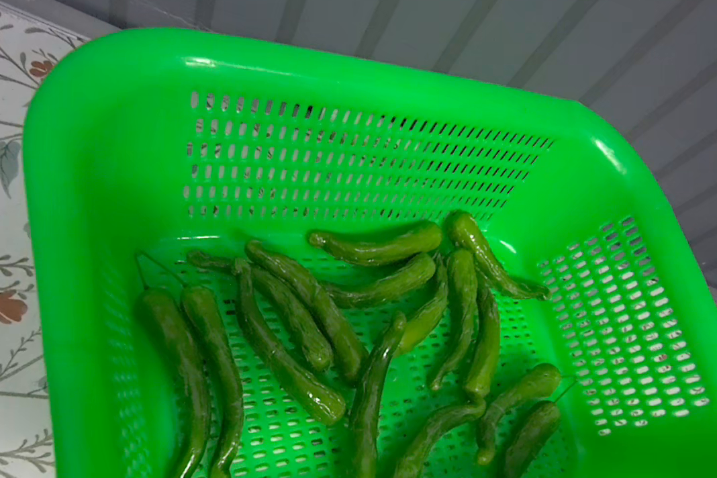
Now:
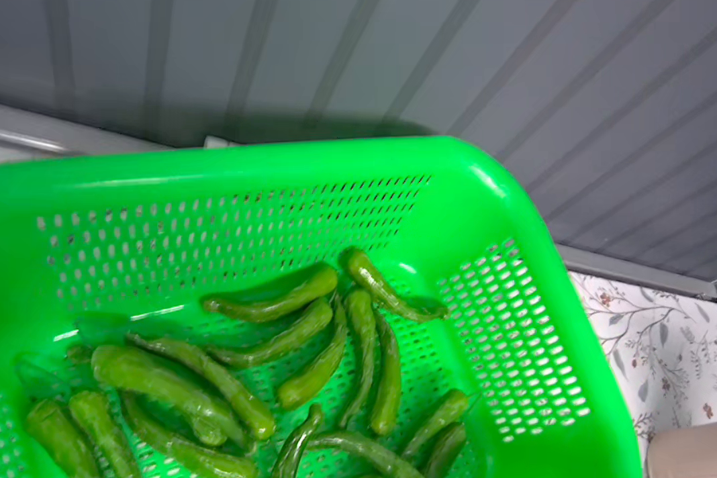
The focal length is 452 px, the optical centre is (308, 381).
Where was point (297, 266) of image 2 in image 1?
[403, 220]
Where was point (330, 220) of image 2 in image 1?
[446, 172]
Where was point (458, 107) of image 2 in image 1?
[580, 86]
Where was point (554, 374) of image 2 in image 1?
[669, 361]
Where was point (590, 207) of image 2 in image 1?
[694, 221]
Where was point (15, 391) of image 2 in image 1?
[132, 278]
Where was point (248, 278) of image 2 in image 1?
[355, 222]
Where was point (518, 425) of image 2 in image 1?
[618, 416]
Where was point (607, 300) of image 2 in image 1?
hidden
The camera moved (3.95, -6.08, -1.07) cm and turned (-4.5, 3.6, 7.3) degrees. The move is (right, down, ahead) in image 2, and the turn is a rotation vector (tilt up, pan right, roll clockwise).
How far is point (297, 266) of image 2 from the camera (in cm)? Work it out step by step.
Same point in image 1: (403, 220)
Lens distortion: small, but non-square pixels can throw off triangulation
Estimated depth ≈ 32.7 cm
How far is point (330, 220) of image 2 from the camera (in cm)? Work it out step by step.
Same point in image 1: (446, 172)
Lens distortion: small, but non-square pixels can throw off triangulation
Estimated depth ≈ 29.9 cm
